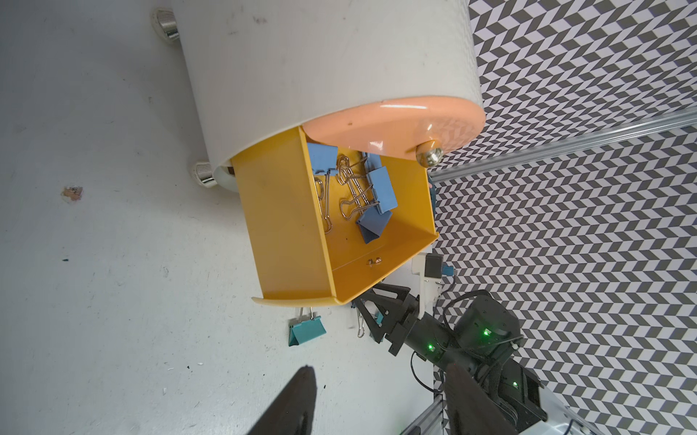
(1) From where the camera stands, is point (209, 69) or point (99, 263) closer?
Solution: Point (209, 69)
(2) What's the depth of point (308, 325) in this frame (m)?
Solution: 0.343 metres
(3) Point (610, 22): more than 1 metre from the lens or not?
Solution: No
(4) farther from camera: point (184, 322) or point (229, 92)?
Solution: Point (184, 322)
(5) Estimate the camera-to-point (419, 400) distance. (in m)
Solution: 0.663 metres
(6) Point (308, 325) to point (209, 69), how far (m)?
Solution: 0.291 metres
